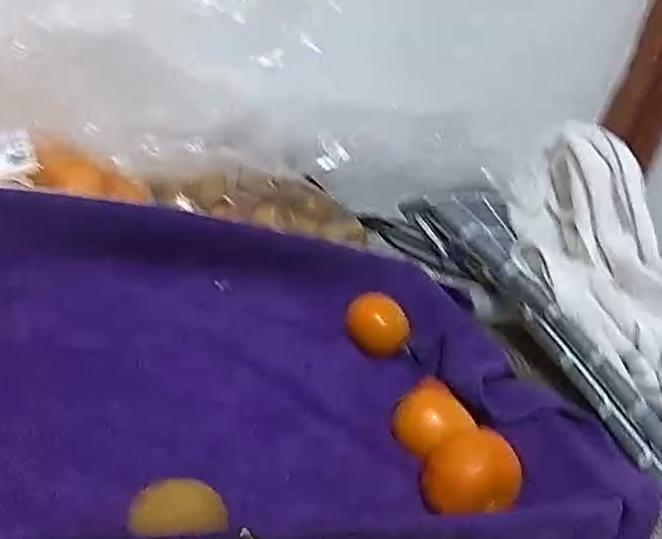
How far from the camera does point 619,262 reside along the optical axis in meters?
0.416

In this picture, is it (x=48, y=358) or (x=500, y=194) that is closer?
(x=48, y=358)

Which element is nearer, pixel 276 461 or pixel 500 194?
pixel 276 461

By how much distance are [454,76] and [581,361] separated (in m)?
0.305

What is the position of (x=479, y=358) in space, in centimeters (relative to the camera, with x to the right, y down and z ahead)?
(7.6, 4.3, 30.7)

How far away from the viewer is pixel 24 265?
26.3 cm

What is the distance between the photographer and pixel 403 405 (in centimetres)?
25.6

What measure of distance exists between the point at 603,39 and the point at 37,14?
0.581 m

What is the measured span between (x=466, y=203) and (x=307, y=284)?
0.641ft

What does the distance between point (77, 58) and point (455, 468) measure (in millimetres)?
328

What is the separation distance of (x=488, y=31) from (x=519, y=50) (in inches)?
1.88

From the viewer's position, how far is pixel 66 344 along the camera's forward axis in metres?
0.228

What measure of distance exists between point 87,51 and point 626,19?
1.953 ft

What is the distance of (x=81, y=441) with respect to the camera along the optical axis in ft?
0.606

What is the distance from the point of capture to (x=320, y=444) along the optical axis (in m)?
0.237

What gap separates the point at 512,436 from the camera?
0.284 metres

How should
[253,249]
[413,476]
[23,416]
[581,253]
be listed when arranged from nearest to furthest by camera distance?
[23,416], [413,476], [253,249], [581,253]

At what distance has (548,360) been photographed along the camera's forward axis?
460 mm

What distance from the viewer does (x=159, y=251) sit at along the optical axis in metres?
0.307

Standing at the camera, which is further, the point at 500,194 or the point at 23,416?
the point at 500,194

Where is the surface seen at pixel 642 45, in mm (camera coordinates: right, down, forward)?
(377, -295, 654)

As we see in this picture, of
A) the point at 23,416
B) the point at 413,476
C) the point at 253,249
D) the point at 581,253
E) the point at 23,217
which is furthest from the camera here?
the point at 581,253

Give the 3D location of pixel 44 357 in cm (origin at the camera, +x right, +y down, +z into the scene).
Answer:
(-10.8, 3.0, 21.5)
